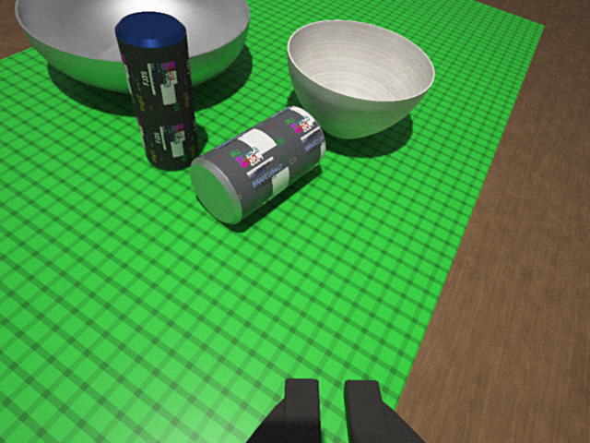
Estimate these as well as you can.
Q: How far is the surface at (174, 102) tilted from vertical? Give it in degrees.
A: ~0 deg
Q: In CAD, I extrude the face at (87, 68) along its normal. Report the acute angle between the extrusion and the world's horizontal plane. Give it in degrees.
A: ~8 deg
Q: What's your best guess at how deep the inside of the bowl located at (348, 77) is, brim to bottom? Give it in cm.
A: ~8 centimetres
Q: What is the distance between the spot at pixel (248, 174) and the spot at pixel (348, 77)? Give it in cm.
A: ~24 centimetres
